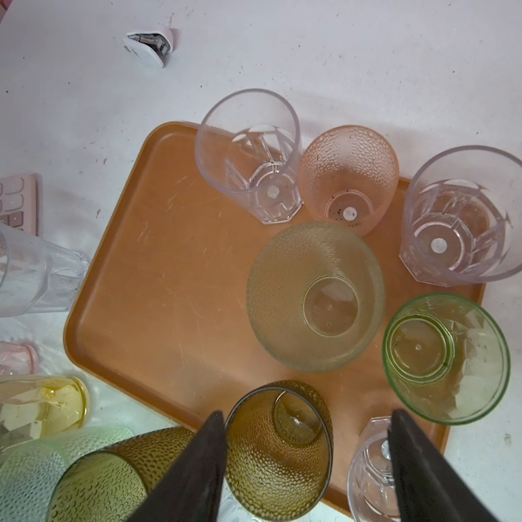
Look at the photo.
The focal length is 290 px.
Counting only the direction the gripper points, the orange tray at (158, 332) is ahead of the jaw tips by 17.7cm.
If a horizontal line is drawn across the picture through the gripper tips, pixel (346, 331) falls above it.
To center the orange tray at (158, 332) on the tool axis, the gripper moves 14.4cm left and 11.1cm down.
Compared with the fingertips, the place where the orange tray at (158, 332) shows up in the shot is higher.
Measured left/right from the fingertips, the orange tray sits 14.4cm left.
